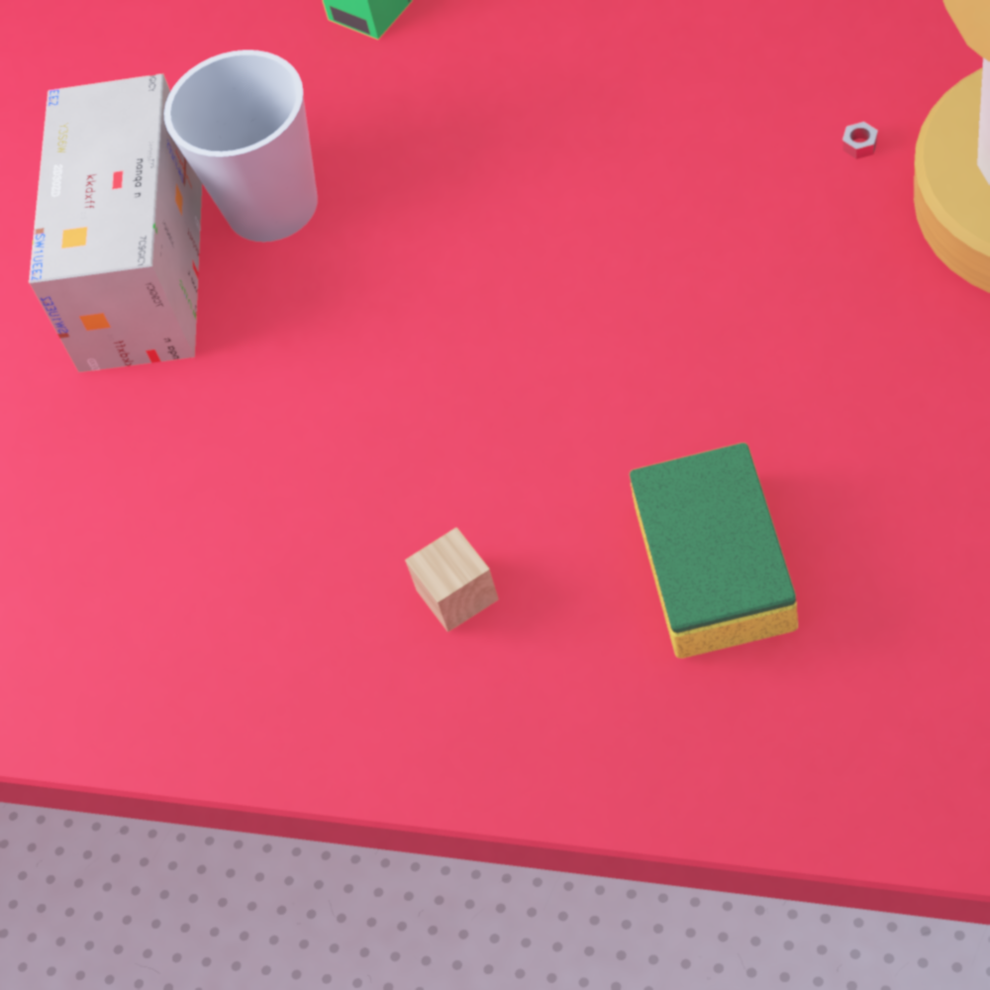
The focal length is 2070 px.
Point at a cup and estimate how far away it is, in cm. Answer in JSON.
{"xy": [239, 118], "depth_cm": 109.4}
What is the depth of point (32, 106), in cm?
118.3
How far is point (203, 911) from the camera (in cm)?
167.6
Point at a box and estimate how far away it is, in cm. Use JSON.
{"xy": [117, 227], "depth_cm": 101.8}
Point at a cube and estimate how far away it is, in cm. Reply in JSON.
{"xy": [452, 579], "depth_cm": 93.7}
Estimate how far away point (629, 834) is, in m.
0.888
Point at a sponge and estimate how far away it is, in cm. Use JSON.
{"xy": [714, 550], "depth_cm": 92.1}
